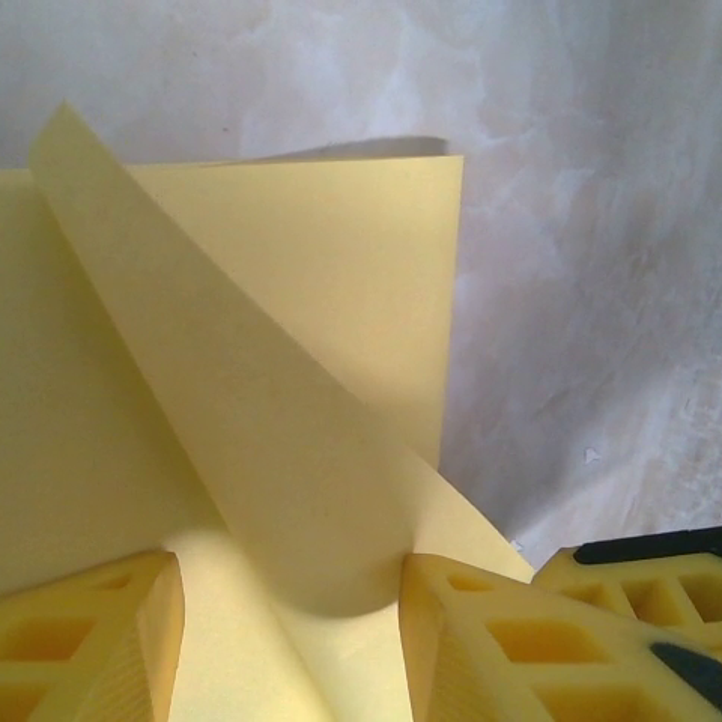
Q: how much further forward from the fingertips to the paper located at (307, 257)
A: approx. 2.6 cm
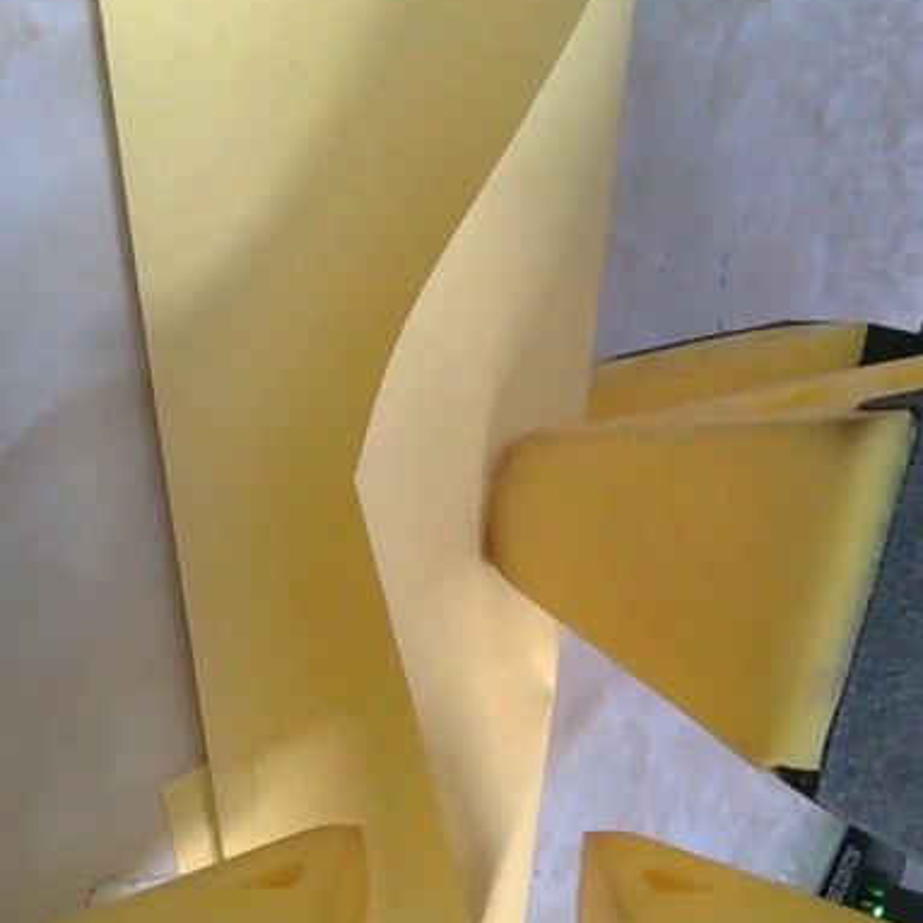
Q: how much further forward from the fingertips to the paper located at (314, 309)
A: approx. 3.6 cm
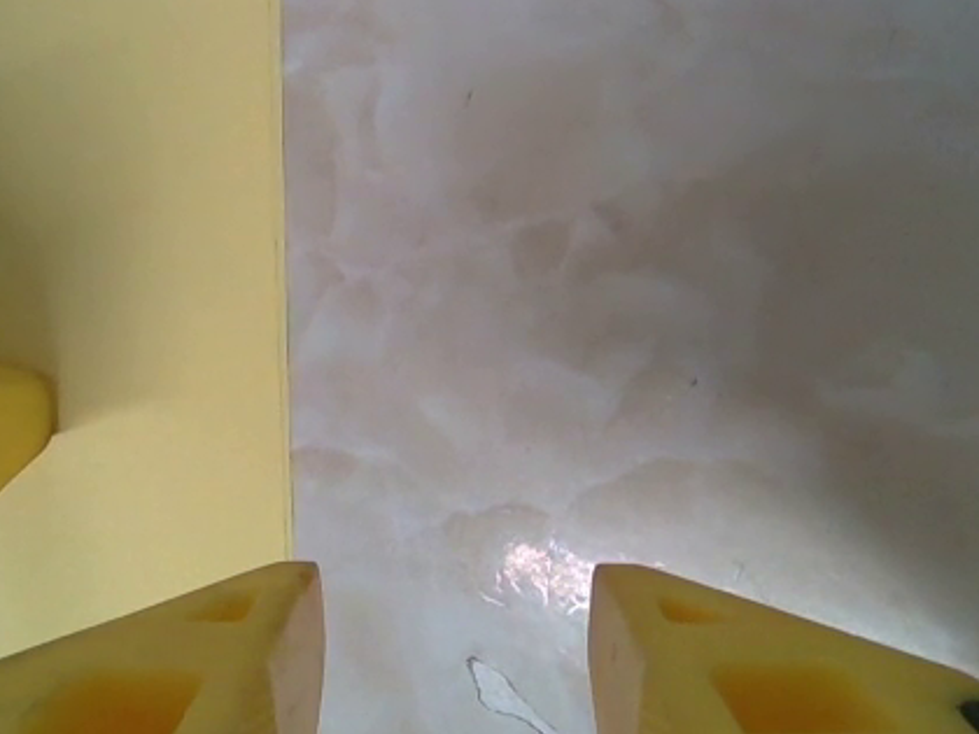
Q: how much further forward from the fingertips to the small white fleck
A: approx. 2.4 cm
